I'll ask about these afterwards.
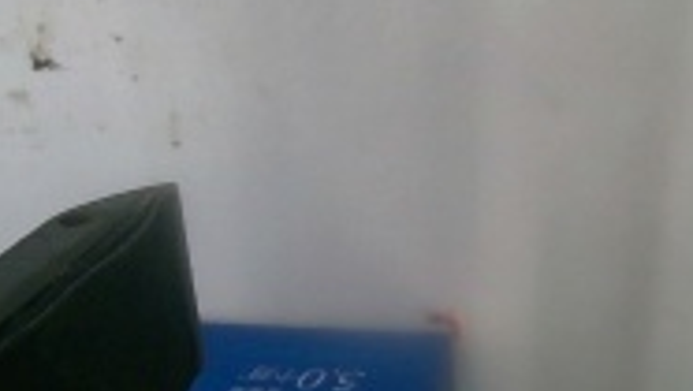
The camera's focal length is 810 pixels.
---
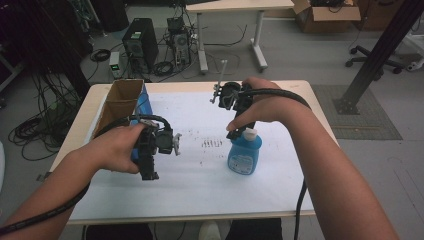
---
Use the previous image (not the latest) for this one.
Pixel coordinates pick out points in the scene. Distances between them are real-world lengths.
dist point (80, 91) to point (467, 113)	10.9 cm.
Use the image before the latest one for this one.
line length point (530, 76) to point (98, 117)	12.3 cm.
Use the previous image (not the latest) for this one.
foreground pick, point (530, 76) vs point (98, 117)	Point (530, 76).
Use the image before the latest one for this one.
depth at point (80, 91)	24.4 cm.
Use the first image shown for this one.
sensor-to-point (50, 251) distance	8.4 cm.
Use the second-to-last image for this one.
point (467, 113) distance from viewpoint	21.4 cm.
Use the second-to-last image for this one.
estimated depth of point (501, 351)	23.6 cm.
